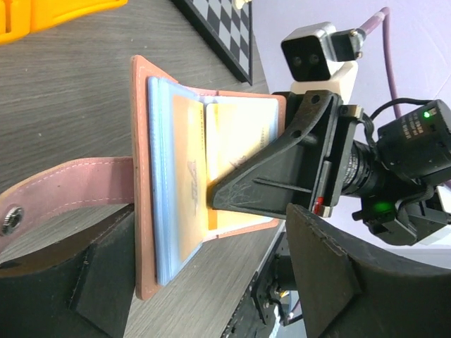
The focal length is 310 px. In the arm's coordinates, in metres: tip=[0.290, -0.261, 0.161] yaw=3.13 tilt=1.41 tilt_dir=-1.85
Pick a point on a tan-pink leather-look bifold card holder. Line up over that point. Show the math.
Tan-pink leather-look bifold card holder: pixel (99, 181)
Going straight down, the gripper lands at: (185, 211)
Offset right in the picture ≈ -0.047 m
Offset up in the picture ≈ 0.003 m
Picture right, in the arm's axes = (cos(yaw), sin(yaw)) = (cos(3.13), sin(3.13)) = (-1.000, 0.012)
Picture up, in the arm's axes = (-sin(yaw), cos(yaw)) = (-0.012, -1.000)
Move = offset right × picture right + offset up × picture up = -0.047 × (-1.000, 0.012) + 0.003 × (-0.012, -1.000) = (0.047, -0.004) m
New position = tip + move = (0.290, -0.261) + (0.047, -0.004) = (0.337, -0.265) m
Distance to move = √(0.047² + (-0.004)²) = 0.047 m
Lined up before the move (within 0.02 m)? 0.047 ≥ 0.02, so no
